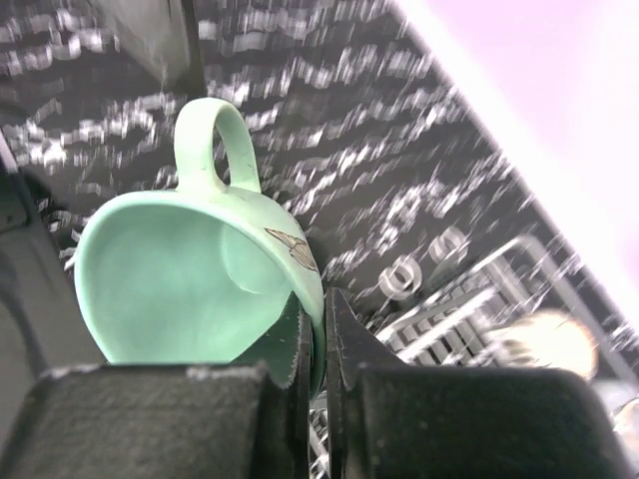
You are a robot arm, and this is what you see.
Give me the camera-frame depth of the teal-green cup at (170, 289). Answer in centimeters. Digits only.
15.5
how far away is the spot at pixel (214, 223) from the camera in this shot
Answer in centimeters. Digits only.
15.9
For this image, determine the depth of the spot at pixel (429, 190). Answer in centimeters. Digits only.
62.8
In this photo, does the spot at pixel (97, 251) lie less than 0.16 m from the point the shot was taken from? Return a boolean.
True
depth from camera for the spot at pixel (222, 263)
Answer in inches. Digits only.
6.8
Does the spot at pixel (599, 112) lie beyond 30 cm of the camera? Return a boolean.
True
